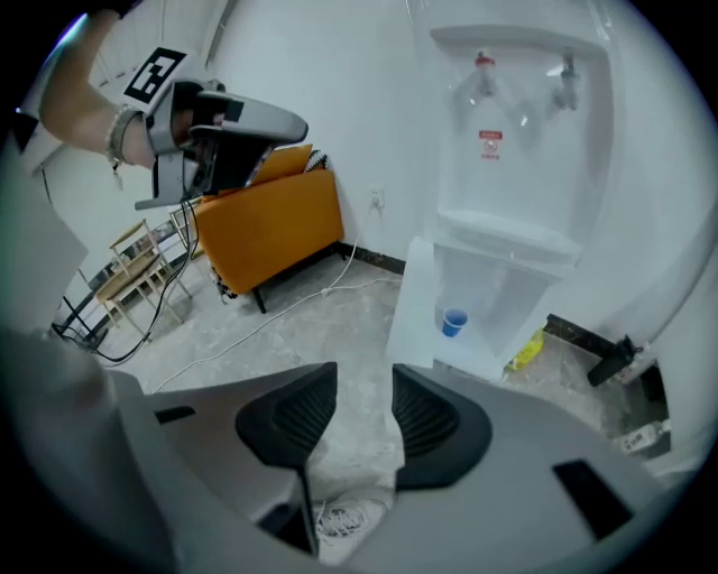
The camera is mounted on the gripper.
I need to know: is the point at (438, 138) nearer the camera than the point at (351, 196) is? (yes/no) Yes.
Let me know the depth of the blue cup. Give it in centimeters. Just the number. 46.6
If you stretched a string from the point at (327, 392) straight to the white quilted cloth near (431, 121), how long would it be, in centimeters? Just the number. Not in view.
